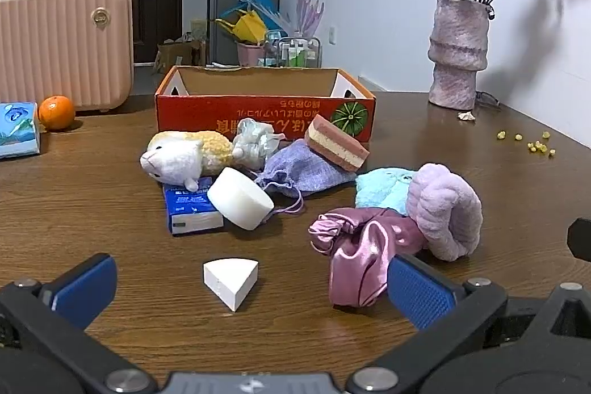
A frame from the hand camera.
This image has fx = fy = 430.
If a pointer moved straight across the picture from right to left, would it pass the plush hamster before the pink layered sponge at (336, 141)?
No

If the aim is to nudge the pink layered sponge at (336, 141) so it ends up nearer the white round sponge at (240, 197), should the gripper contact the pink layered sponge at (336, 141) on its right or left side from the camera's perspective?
Right

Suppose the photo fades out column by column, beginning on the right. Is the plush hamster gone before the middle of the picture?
No

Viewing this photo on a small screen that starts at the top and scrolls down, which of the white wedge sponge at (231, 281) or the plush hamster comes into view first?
The plush hamster

